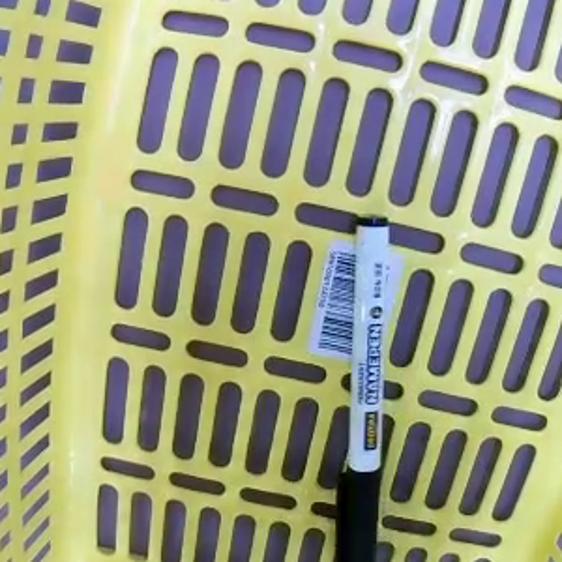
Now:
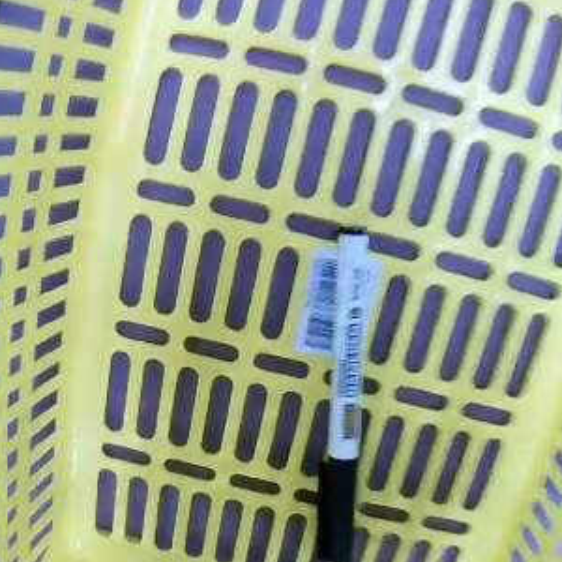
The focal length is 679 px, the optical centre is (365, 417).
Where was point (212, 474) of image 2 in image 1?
[221, 488]
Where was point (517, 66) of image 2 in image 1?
[545, 41]
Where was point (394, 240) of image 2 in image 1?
[415, 232]
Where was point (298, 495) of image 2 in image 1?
[315, 509]
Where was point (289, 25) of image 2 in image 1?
out of view
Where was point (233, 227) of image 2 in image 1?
[237, 220]
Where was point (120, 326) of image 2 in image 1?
[117, 331]
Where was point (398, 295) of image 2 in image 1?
[420, 291]
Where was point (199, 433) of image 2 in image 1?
[206, 444]
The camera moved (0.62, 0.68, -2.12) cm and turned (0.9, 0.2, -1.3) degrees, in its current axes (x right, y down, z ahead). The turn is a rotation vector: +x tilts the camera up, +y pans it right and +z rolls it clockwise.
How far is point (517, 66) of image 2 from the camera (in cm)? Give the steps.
Same point in image 1: (545, 41)
Lens distortion: too large to triangulate
Estimated depth ≈ 21.0 cm
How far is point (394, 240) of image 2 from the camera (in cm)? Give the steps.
Same point in image 1: (415, 232)
Lens distortion: small
With the camera's turn undone = (415, 232) rotated by (-0.9, -0.2, 1.3) degrees = (416, 245)
Disparity in x = 416 − 394 = 22 px
Pixels from centre = 416 − 365 = 51 px
Depth = (focal length × move right − pixels from centre × move ahead) ÷ disparity = (679 × 0.62 − 51 × (-2.12)) ÷ 22 = (420.98 − (-108.12)) ÷ 22 = 529.1 ÷ 22 = 24.1 cm
